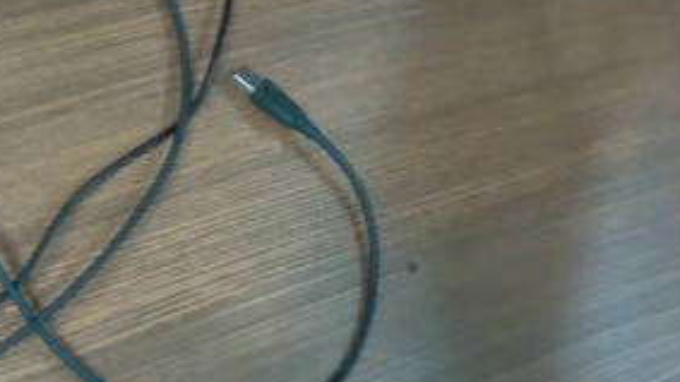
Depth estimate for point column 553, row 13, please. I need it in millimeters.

482 mm.

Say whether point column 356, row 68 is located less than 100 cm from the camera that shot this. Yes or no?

Yes.

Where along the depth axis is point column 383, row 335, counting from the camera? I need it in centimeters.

38.3 cm.

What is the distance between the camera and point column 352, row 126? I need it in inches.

15.9 in.

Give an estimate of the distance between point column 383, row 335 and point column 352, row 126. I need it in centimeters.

10.5 cm.

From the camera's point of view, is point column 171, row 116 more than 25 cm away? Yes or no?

Yes.

